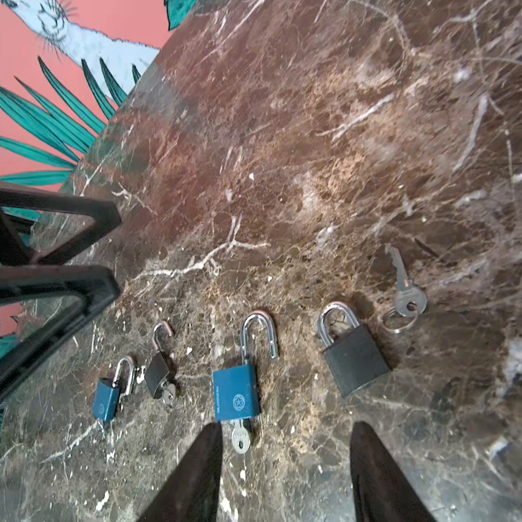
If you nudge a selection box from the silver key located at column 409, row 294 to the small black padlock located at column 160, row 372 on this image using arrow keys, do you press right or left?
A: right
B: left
B
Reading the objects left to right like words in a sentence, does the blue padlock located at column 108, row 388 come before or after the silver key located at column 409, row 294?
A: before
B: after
A
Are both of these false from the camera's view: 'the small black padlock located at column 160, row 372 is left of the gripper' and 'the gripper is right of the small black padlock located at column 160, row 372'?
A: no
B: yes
A
